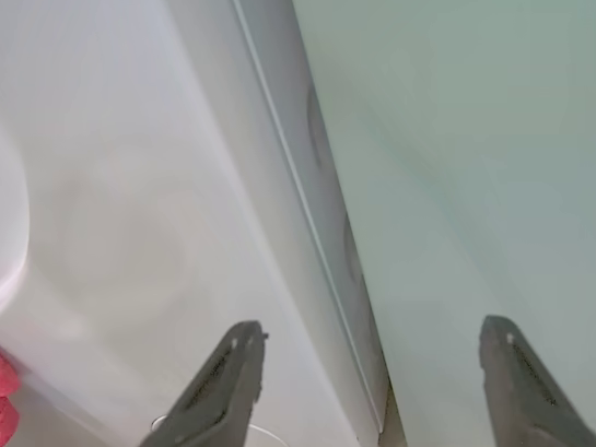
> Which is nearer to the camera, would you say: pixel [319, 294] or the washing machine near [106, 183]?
The washing machine near [106, 183].
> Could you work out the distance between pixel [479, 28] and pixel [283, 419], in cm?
29.7 cm.
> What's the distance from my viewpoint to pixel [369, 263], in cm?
25.0 cm.
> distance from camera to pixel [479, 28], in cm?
16.6 cm.
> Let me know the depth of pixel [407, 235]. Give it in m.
0.233 m.
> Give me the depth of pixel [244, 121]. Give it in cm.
21.7 cm.
